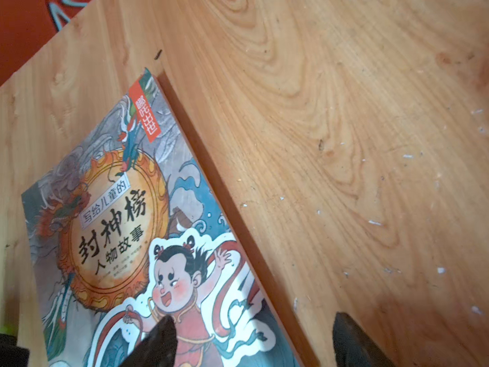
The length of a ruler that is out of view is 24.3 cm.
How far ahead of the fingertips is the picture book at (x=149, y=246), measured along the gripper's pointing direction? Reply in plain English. Only counting the approach direction, the picture book at (x=149, y=246) is forward of the fingertip plane by 6.6 cm.
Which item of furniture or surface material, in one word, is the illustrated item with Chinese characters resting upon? Wood
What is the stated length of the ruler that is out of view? The stated length of the ruler is 24.3 cm.
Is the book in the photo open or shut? The book is shut.
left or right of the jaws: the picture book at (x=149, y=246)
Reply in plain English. Aligning the TCP with the picture book at (x=149, y=246) requires a shift to the left.
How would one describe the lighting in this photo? Fairly even and moderately bright
